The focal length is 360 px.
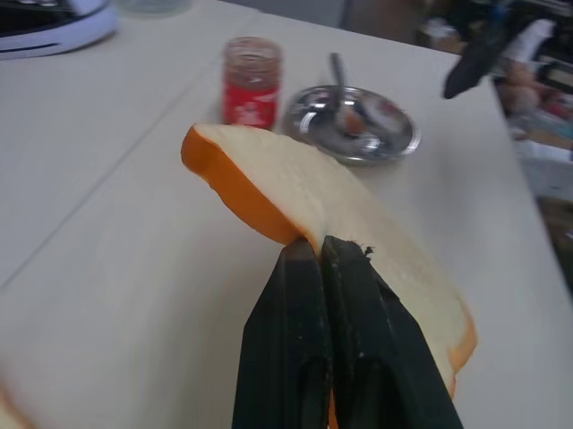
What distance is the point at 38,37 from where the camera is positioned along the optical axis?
1.390ft

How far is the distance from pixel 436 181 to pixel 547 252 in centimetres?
11.6

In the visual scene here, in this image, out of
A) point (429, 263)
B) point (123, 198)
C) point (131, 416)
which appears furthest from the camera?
point (123, 198)

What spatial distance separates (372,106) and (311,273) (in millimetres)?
382

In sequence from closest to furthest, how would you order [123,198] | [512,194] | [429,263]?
[429,263]
[123,198]
[512,194]

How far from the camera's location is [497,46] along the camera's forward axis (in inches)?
7.77

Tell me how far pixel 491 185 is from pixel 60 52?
1.779 feet

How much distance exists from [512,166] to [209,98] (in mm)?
358

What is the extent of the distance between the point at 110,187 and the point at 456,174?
340 millimetres

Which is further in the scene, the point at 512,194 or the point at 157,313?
the point at 512,194

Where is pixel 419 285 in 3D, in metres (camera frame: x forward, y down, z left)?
(0.141, 0.028, -0.052)

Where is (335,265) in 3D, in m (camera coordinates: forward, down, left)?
(0.076, 0.011, -0.010)

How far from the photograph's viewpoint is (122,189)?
30.2 cm

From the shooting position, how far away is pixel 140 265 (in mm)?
253

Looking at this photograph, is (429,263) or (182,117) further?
(182,117)

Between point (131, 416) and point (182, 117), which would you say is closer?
point (131, 416)

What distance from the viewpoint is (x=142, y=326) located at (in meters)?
0.222

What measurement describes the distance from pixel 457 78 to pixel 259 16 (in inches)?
20.71

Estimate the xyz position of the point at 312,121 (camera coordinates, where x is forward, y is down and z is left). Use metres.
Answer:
(0.396, -0.105, -0.027)

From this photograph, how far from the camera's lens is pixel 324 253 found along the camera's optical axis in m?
0.084

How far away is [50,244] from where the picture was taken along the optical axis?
0.840 feet

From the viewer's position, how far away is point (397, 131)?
0.390 m

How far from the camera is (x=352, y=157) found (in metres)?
0.353
